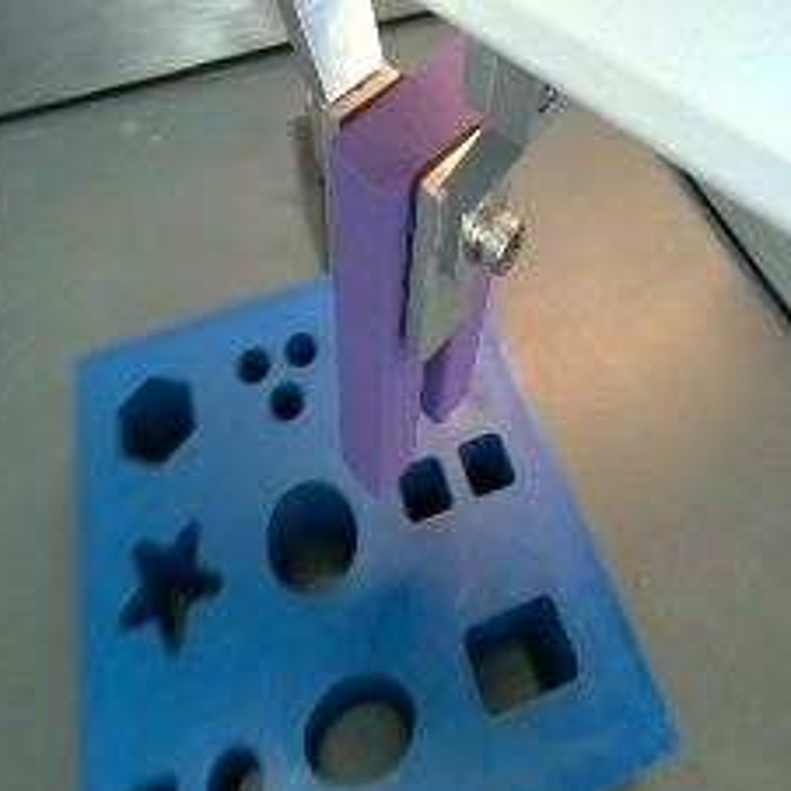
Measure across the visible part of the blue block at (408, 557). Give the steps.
Actual size ≈ 23.4 cm
Edge pixels: (83, 561), (597, 556)
Apparent size = √((597 − 83)² + (561 − 556)²) = 514 px
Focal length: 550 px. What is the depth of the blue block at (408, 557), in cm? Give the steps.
Distance from the camera = focal length × actual size ÷ apparent size = 550 × 23.4 ÷ 514 = 25.0 cm
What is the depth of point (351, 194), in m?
0.12
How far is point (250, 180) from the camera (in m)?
0.43
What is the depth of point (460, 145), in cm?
12.6
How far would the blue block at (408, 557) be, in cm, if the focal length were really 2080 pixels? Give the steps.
Distance from the camera = focal length × actual size ÷ apparent size = 2080 × 23.4 ÷ 514 = 94.7 cm
